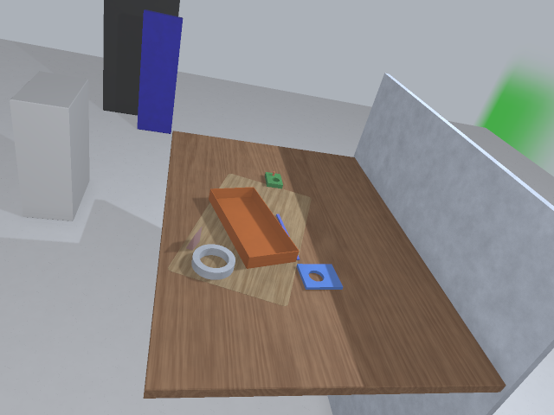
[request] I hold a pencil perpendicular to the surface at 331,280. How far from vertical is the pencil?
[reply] ~0°
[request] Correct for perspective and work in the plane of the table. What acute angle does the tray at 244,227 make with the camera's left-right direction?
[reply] ~64°
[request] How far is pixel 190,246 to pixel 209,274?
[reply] ~5in
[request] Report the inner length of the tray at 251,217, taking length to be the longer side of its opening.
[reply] ~13in
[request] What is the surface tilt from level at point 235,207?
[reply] ~0°
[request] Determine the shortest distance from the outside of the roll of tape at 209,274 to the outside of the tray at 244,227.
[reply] ~1in
